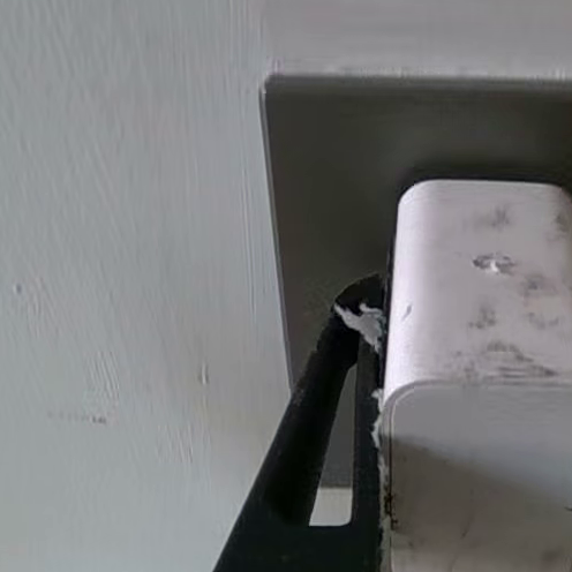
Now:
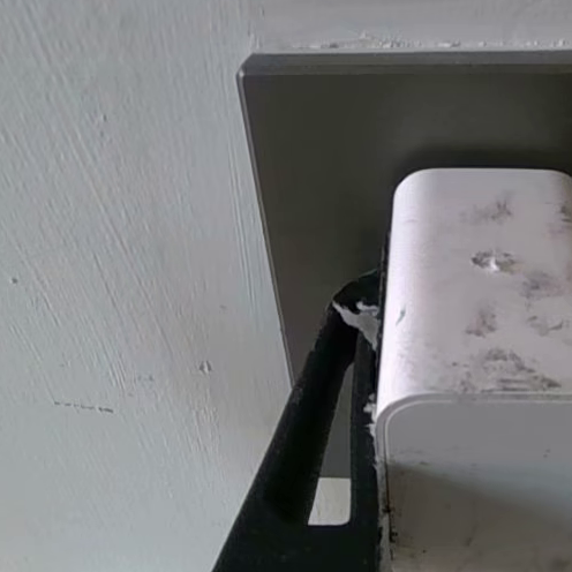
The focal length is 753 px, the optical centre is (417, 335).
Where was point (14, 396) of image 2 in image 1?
[8, 405]
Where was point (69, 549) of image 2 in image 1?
[51, 565]
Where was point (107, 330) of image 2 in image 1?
[108, 339]
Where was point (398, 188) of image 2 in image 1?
[403, 197]
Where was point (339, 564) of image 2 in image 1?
on the gripper
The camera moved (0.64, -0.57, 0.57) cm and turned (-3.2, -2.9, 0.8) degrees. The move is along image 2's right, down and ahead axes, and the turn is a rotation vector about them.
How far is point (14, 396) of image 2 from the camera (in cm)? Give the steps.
In image 1: (8, 405)
Lens distortion: small
Without the rotation = (8, 405) rotated by (3.2, 2.9, -0.8) degrees = (58, 367)
Parallax in x = 58 - 14 = 44 px
Pixels from centre = 58 - 417 = -359 px
Depth = (focal length * move right - pixels from centre * move ahead) / parallax = (753 * 0.64 - (-359) * 0.57) / 44 = (481.92 - (-204.63)) / 44 = 686.55 / 44 = 15.6 cm
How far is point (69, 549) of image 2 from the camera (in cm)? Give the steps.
In image 1: (51, 565)
Lens distortion: small
Without the rotation = (51, 565) rotated by (3.2, 2.9, -0.8) degrees = (105, 520)
Parallax in x = 105 - 69 = 36 px
Pixels from centre = 105 - 417 = -312 px
Depth = (focal length * move right - pixels from centre * move ahead) / parallax = (753 * 0.64 - (-312) * 0.57) / 36 = (481.92 - (-177.84)) / 36 = 659.76 / 36 = 18.3 cm
